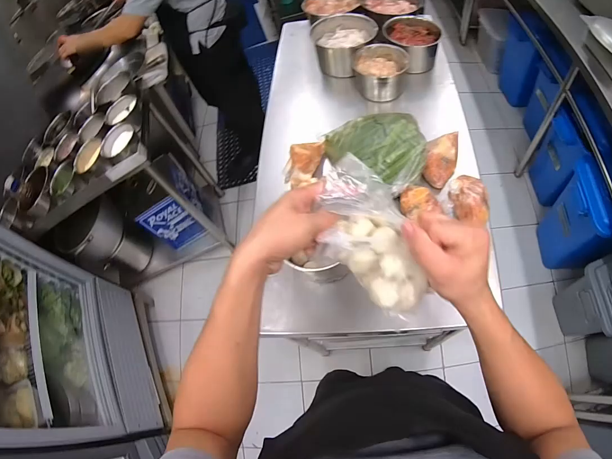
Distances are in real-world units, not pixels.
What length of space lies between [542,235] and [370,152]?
124.6cm

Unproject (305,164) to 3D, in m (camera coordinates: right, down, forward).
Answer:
(-0.003, -0.134, 0.706)

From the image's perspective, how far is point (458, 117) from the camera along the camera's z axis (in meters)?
0.781

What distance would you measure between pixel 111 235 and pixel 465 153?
1.437 meters

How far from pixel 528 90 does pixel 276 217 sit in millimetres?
1784

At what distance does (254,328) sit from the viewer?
0.380 meters

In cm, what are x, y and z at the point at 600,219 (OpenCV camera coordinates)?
(97.1, -5.4, 84.7)

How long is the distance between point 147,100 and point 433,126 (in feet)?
3.091

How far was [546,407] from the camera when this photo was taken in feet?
0.901

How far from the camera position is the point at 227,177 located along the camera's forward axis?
6.186ft

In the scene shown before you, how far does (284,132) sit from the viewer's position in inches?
96.38

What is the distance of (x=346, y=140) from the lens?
0.704 m

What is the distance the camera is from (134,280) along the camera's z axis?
1684 millimetres

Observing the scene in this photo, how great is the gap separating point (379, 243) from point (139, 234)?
148.4 centimetres

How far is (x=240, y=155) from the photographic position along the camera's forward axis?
190.0 cm

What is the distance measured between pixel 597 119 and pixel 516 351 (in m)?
1.081

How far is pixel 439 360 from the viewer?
1.306 meters

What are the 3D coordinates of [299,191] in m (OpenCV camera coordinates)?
(-0.008, -0.043, 0.394)
